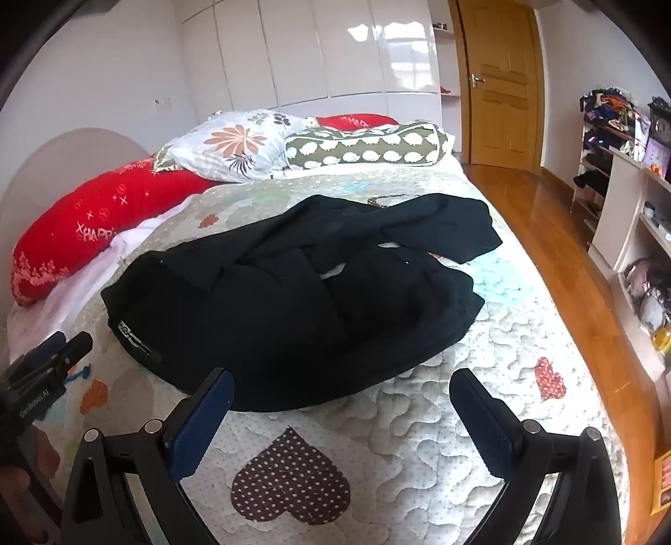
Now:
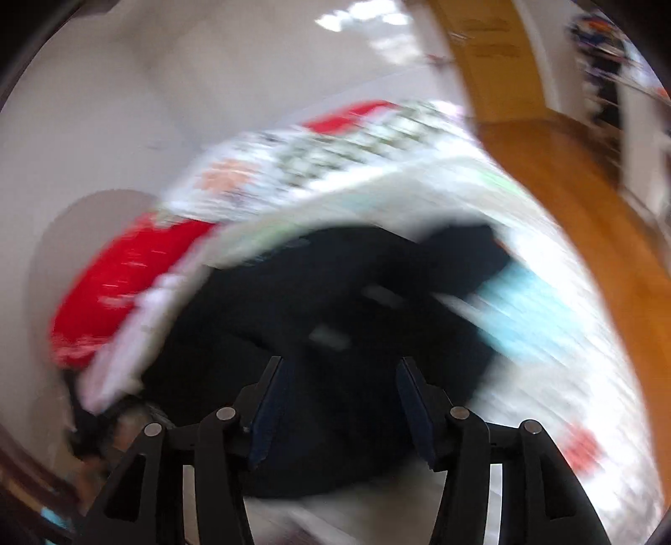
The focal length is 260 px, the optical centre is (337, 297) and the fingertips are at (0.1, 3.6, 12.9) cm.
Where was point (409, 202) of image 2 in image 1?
[406, 193]
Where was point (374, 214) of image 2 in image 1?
[373, 195]
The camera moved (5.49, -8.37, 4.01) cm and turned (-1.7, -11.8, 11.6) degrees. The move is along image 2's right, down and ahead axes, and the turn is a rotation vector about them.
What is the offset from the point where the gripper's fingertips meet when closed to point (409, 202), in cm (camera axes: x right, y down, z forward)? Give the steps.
Same point in image 1: (406, 193)
Lens distortion: too large to triangulate
Depth by eye: about 32.0 cm
Right of the camera: about 9.7 cm
Down from the camera: about -12.6 cm
From the fingertips = (right, down, depth) - fingertips = (9.7, -12.6, 32.0) - (0.1, 3.6, 12.9) = (9.6, -16.2, 19.1) cm
Between the fingers? no
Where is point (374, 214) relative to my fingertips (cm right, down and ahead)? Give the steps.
Same point in image 1: (373, 195)
Lens distortion: too large to triangulate
Depth by eye: about 34.1 cm
Right of the camera: about 5.1 cm
Down from the camera: about -11.5 cm
From the fingertips = (right, down, depth) - fingertips = (5.1, -11.5, 34.1) - (0.1, 3.6, 12.9) = (5.0, -15.1, 21.2) cm
Between the fingers? no
